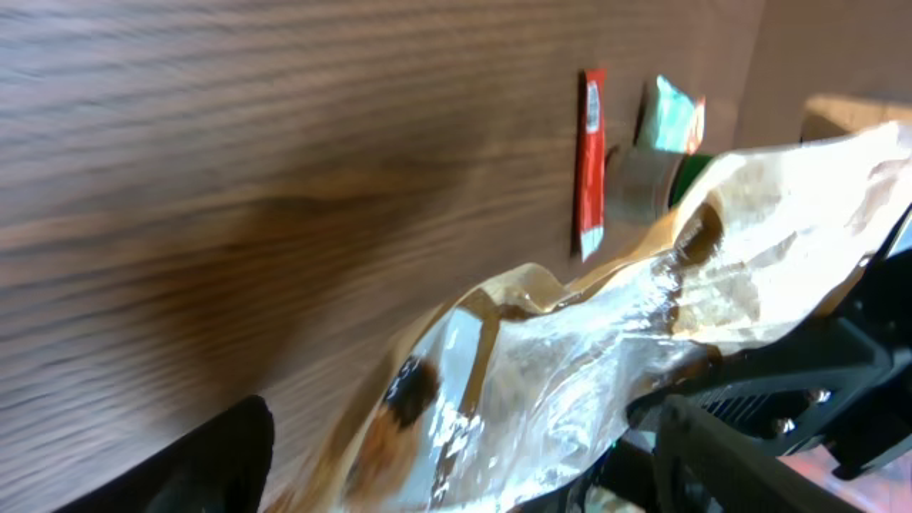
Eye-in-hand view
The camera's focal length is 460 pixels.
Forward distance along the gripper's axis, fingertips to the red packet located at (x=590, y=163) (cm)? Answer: 27.5 centimetres
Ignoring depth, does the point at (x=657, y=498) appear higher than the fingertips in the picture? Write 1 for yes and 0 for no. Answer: 0
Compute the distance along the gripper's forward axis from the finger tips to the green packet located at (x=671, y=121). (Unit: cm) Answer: 38.5 centimetres
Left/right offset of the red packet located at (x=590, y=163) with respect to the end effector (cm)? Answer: right 10.1 centimetres
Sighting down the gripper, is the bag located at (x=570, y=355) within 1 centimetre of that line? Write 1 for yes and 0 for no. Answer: 0
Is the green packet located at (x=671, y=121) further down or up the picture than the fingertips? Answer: up
